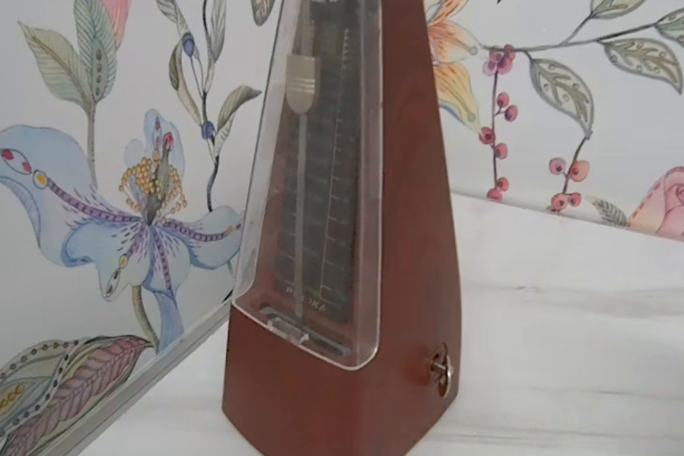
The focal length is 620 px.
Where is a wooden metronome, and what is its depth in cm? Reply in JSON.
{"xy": [342, 378], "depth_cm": 26.0}
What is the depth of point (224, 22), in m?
0.43
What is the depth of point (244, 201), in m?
0.51
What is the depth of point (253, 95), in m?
0.48
